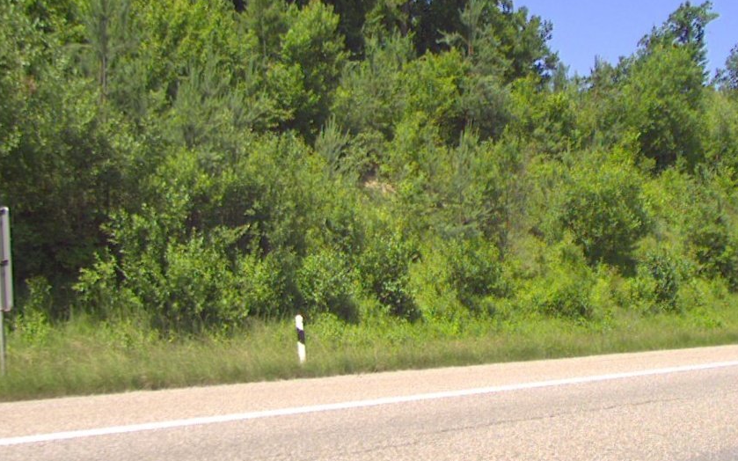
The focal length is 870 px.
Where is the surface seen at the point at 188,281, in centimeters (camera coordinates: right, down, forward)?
(-387, 104, 1849)

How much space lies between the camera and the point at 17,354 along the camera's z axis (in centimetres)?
1236

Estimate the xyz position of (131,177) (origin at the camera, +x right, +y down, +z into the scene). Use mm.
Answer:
(-4999, -1068, 18230)

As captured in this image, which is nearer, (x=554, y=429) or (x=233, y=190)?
(x=554, y=429)

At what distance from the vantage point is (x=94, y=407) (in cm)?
1052

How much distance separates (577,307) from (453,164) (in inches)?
250

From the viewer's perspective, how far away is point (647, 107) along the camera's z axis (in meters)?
50.5

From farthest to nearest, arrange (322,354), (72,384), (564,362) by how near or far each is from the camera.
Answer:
(564,362) → (322,354) → (72,384)

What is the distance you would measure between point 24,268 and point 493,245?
14141 millimetres

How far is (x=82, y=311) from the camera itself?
1642cm

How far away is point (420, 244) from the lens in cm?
2570

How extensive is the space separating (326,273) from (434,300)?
3664 millimetres

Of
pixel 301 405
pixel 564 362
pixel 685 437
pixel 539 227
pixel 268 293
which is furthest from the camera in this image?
pixel 539 227

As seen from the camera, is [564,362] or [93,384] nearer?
[93,384]

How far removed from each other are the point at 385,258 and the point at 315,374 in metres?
7.64

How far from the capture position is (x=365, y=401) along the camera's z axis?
1141cm

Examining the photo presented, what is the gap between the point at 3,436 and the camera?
8323mm

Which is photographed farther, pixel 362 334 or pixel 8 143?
pixel 362 334

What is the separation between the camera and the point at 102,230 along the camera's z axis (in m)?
16.0

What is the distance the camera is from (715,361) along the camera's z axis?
18543 mm

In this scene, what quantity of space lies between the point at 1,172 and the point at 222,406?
8.60m

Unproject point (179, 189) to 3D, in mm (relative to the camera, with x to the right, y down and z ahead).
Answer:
(-3704, -761, 16965)

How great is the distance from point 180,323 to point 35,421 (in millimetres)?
8322
